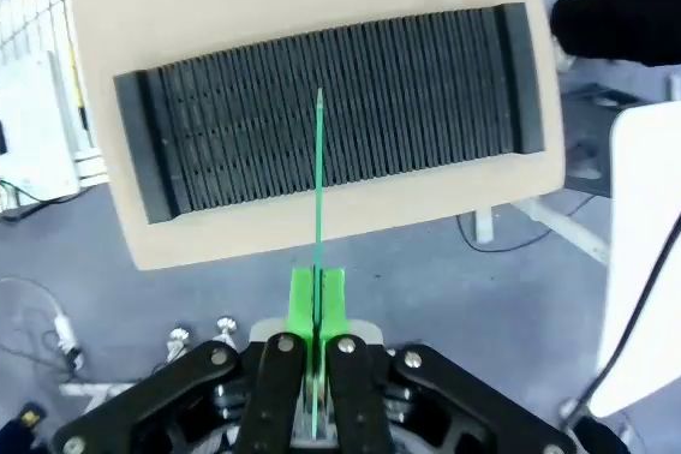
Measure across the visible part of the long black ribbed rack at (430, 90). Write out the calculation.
True span ≈ 17.6 cm
Opposite edges: (317, 32), (345, 183)
Span in pixels = √((345 - 317)² + (183 - 32)²) = 154 px
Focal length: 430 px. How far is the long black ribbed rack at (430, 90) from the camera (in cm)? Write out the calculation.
Depth = focal length × true span / span in pixels = 430 × 17.6 / 154 = 49.1 cm
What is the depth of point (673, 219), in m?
0.535
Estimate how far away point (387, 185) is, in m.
0.514
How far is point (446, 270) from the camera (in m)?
1.523
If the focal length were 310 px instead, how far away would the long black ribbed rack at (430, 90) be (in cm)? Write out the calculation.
Depth = focal length × true span / span in pixels = 310 × 17.6 / 154 = 35.4 cm
